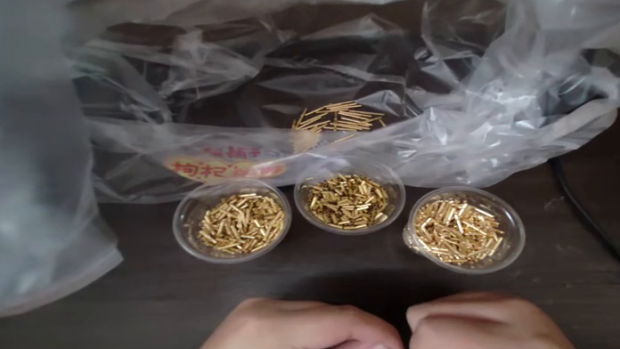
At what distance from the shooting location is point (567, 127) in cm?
15.7

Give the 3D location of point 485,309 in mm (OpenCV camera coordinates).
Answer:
(85, 87, 127)

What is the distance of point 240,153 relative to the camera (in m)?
0.239

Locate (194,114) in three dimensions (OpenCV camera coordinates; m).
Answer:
(-0.108, -0.075, 0.293)

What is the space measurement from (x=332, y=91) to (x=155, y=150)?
0.540 feet

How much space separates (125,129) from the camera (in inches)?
8.86

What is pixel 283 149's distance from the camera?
0.247 m

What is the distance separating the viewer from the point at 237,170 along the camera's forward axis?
0.236 metres

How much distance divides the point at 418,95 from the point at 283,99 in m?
0.127

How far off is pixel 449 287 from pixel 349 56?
0.271 meters

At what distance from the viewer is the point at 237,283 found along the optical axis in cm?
20.8

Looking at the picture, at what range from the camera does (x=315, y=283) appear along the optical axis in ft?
0.659

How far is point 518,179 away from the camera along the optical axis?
0.232m

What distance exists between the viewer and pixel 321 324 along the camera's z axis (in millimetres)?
127

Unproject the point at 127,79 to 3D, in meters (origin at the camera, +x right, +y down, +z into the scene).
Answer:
(-0.135, -0.094, 0.237)
